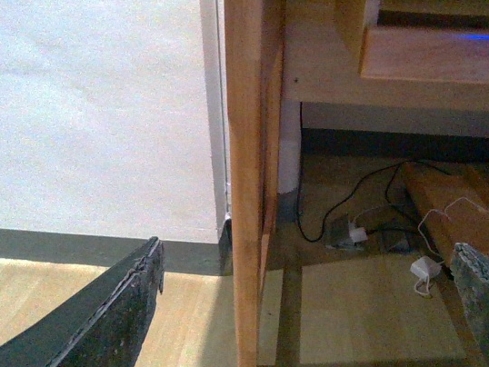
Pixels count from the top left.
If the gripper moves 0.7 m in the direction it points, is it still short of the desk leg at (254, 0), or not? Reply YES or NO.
NO.
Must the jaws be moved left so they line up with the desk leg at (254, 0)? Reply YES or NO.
YES.
